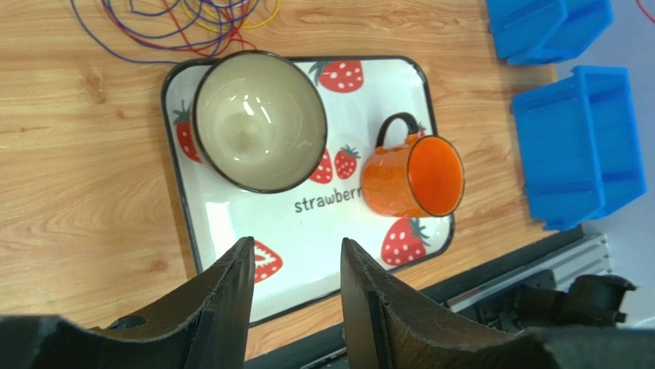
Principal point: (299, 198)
**Question:** Relative to the camera, what is the 3D location of the orange mug? Give three values in centimetres along the axes x right, y up, z backward.
**Answer:** (10.2, 1.0, -43.1)

